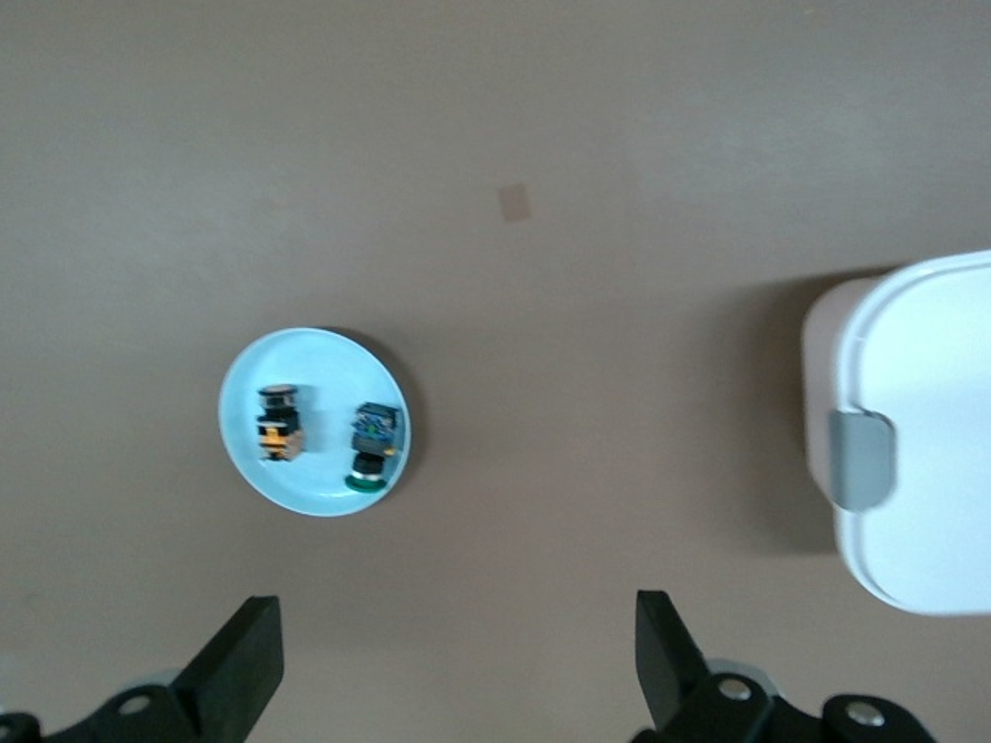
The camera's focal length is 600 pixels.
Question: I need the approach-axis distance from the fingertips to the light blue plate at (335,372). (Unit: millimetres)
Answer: Roughly 403 millimetres ahead of the tips.

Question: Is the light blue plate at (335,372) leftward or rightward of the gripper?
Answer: Left, no doubt.

